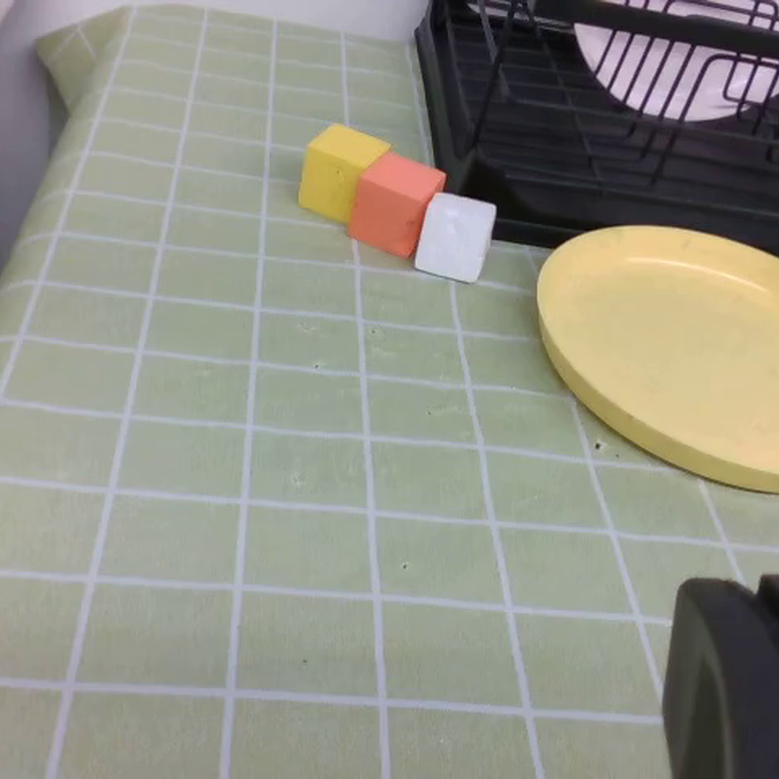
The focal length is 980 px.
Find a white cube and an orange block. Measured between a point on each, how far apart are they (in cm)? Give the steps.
White cube: at (458, 223), depth ≈ 47.7 cm
Orange block: at (396, 190), depth ≈ 48.2 cm
Difference across the image ≈ 3.4 cm
Depth difference = 48.2 − 47.7 = 0.5 cm
Straight-line distance = √(difference across the image² + depth difference²) = √(3.4² + 0.5²) = 3.4 cm
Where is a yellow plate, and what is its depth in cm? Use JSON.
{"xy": [710, 349], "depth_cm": 49.1}
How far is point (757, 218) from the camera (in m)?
0.538
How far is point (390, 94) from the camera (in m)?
0.646
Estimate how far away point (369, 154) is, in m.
0.502
